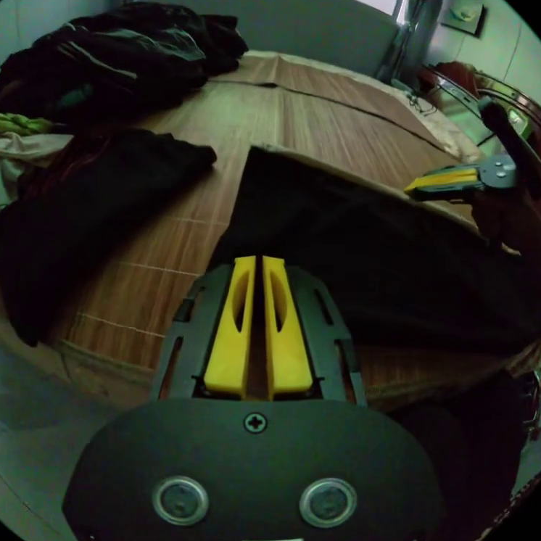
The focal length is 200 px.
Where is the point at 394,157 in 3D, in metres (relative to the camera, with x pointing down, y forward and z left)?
(-0.342, 0.514, -0.393)

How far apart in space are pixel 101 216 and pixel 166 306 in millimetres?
164

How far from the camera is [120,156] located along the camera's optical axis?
11.66 inches

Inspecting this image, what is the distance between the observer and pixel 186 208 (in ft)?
0.975

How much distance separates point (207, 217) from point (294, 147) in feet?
0.920

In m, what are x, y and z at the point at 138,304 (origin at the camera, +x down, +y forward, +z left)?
(0.044, 0.222, 0.165)

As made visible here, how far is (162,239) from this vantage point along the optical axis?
10.49 inches

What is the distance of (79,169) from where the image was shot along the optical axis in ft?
0.876

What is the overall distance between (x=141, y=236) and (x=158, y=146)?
196mm

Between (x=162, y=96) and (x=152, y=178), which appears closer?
(x=152, y=178)

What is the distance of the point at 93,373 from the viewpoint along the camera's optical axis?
0.181 meters

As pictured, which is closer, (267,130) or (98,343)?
(98,343)

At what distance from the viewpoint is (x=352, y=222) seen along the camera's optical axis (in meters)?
0.316

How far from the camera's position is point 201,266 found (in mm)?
260

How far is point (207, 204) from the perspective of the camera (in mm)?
308

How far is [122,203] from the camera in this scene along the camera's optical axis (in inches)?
9.46

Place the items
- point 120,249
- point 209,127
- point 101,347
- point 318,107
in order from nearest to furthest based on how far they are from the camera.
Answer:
1. point 101,347
2. point 120,249
3. point 209,127
4. point 318,107

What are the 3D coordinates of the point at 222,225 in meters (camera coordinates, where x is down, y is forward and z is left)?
(-0.066, 0.294, 0.071)

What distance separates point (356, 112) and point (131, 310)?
94.6cm

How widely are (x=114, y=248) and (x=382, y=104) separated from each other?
1.332m

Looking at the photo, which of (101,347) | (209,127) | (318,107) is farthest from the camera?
(318,107)

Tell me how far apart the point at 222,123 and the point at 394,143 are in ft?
1.919

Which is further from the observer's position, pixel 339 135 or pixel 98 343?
pixel 339 135
